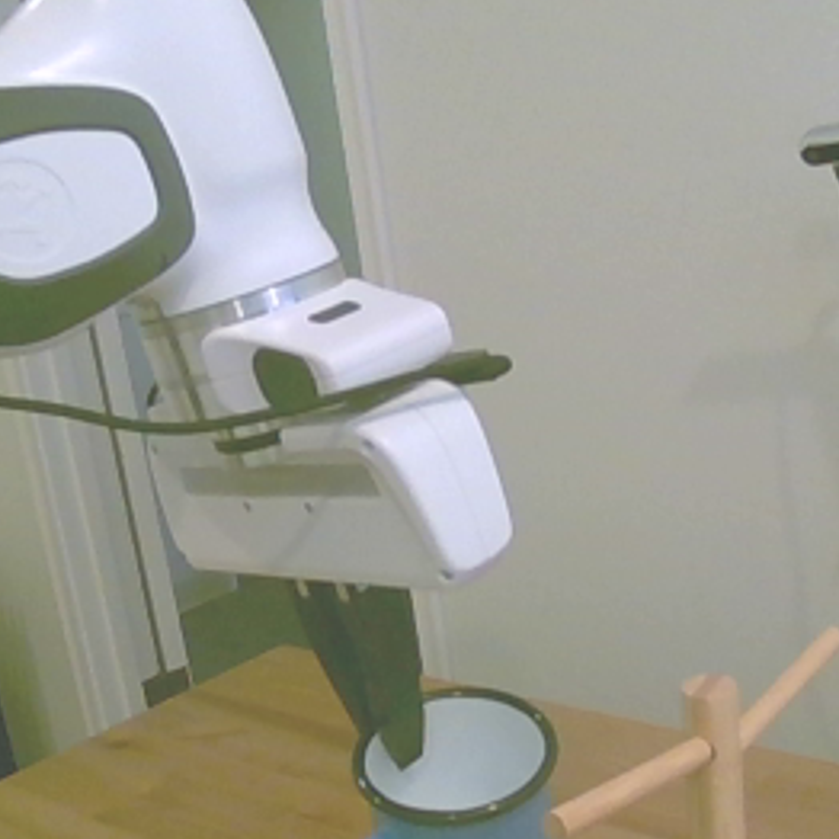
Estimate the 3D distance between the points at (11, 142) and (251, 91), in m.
0.10
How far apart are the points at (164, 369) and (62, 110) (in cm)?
11.2
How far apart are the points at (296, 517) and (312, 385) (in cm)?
8.5
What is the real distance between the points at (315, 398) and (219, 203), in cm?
8.3
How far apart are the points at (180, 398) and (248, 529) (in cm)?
7.9
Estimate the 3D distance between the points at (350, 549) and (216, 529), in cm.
9.6
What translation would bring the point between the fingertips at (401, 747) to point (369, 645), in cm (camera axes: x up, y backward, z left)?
5.1, 3.7, 1.2
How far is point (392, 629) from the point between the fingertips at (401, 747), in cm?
6.5
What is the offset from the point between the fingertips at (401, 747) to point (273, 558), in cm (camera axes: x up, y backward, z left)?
8.7, 2.6, 5.4
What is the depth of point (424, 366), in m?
0.47
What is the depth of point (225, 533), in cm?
57.0
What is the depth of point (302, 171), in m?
0.50
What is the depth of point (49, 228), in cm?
42.0
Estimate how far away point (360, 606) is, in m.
0.53
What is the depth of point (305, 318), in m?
0.48
